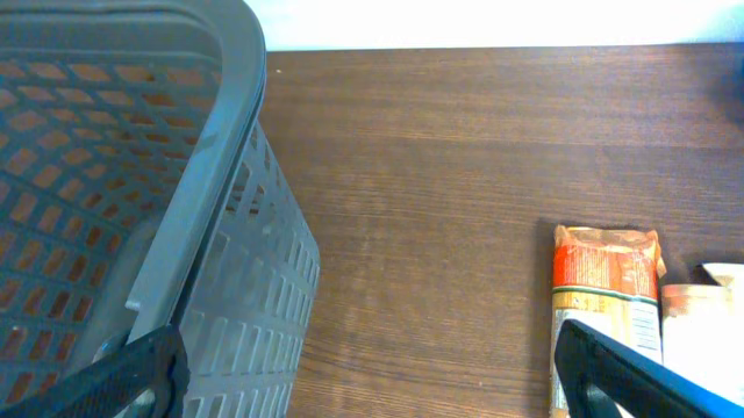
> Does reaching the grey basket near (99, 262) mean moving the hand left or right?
Left
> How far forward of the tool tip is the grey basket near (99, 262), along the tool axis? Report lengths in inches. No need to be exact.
Roughly 11 in
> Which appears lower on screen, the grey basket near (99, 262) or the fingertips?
The fingertips
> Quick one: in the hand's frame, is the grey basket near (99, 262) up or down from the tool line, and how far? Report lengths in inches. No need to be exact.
Down: 6 in
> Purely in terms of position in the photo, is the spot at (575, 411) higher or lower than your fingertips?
Lower
